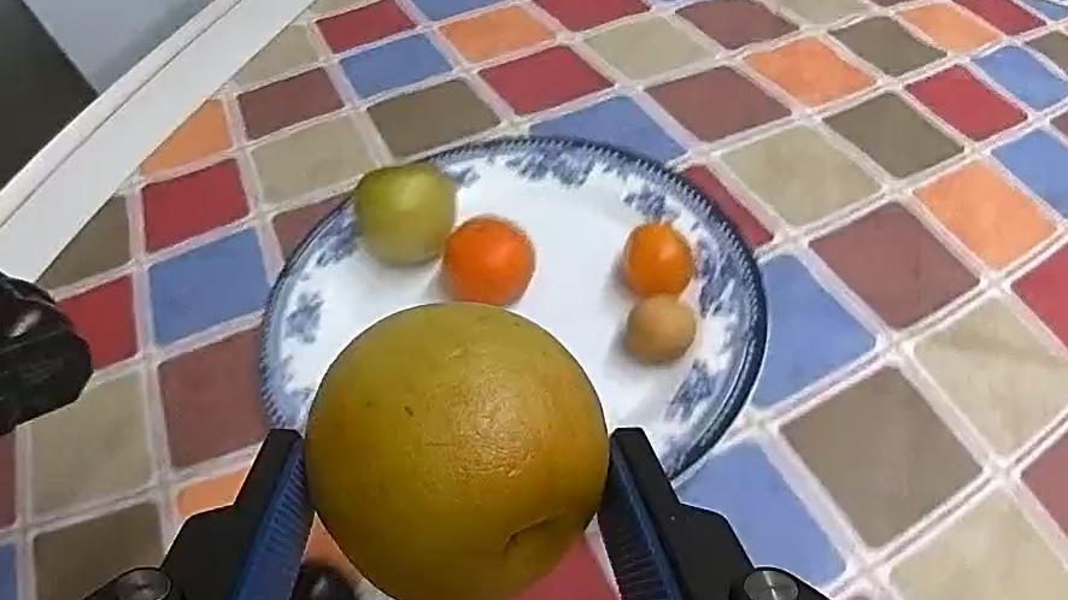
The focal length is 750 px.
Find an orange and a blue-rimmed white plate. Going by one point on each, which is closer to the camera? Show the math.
Orange: at (487, 257), depth ≈ 31.2 cm
Blue-rimmed white plate: at (574, 196), depth ≈ 36.3 cm
Depths: 31.2 < 36.3
Answer: orange
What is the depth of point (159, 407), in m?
0.318
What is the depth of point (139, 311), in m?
0.365
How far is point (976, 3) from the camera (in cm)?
46.8
